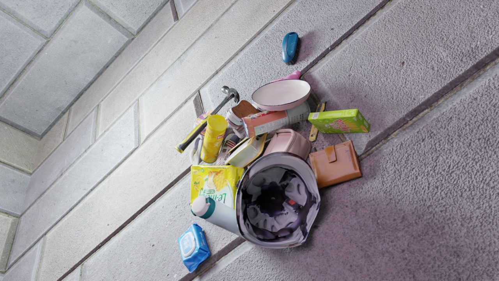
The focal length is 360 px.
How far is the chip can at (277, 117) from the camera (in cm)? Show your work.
Edge pixels: (244, 127), (310, 109)
Actual size across the line of sight ≈ 22.0 cm
Size in pixels = √((310 − 244)² + (127 − 109)²) = 68 px
Depth = focal length × actual size / size in pixels = 360 × 22.0 / 68 = 116.5 cm
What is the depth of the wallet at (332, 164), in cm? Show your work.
Edge pixels: (313, 172), (358, 158)
Actual size across the line of sight ≈ 12.9 cm
Size in pixels = √((358 − 313)² + (172 − 158)²) = 47 px
Depth = focal length × actual size / size in pixels = 360 × 12.9 / 47 = 98.8 cm
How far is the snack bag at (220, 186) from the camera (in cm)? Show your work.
Edge pixels: (190, 171), (243, 171)
Actual size across the line of sight ≈ 18.3 cm
Size in pixels = 243 − 190 = 53 px
Depth = focal length × actual size / size in pixels = 360 × 18.3 / 53 = 124.3 cm
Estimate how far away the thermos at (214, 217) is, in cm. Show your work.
Edge pixels: (191, 211), (241, 235)
Actual size across the line of sight ≈ 16.5 cm
Size in pixels = √((241 − 191)² + (235 − 211)²) = 55 px
Depth = focal length × actual size / size in pixels = 360 × 16.5 / 55 = 108.0 cm
